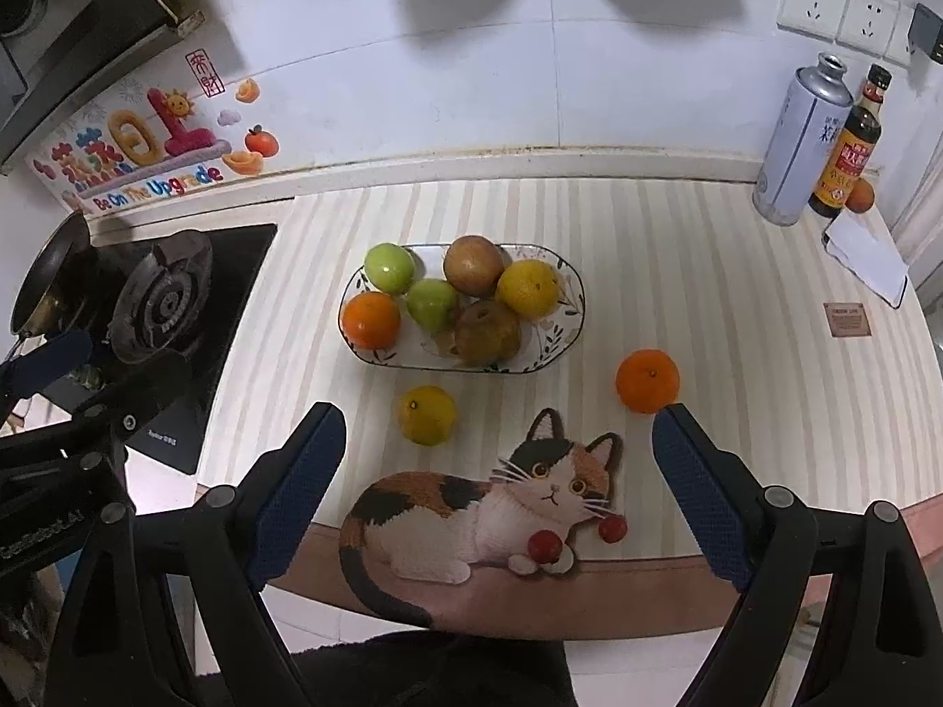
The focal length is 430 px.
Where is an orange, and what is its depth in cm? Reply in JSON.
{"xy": [647, 380], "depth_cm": 36.9}
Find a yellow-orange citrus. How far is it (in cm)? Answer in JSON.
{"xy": [426, 415], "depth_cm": 37.2}
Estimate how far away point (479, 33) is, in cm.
41.4
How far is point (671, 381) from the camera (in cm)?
36.7
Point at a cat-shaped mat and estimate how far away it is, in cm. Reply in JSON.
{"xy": [480, 506], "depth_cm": 36.9}
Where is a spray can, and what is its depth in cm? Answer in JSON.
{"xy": [800, 147], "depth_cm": 39.0}
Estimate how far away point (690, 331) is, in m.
0.436
